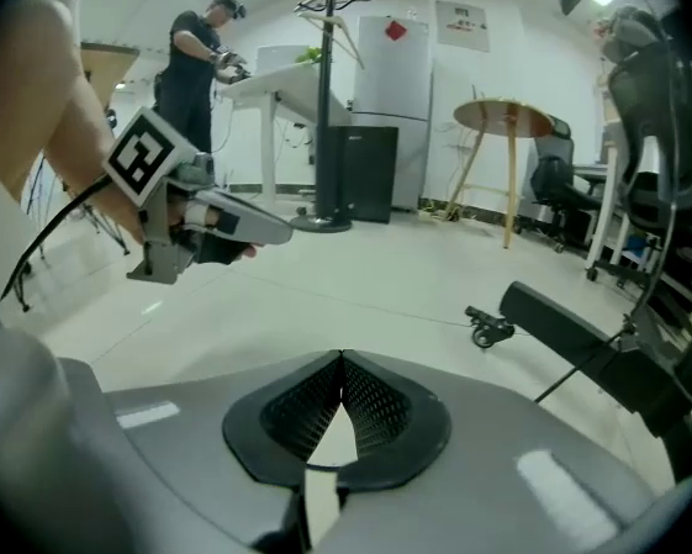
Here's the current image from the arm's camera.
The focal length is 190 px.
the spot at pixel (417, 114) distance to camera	0.933 m
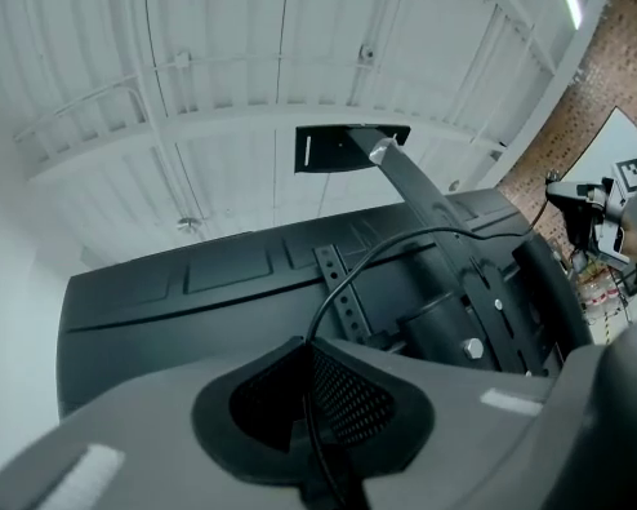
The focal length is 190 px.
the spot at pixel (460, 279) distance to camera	0.187 m
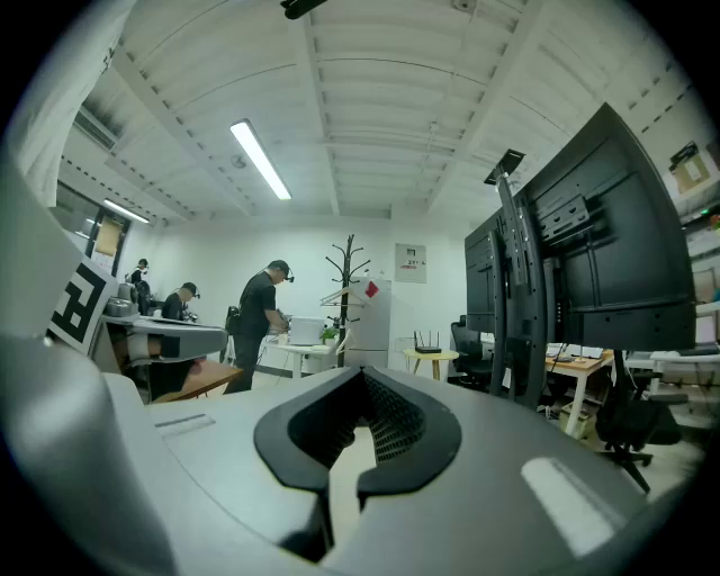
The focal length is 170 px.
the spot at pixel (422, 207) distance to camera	2.601 m
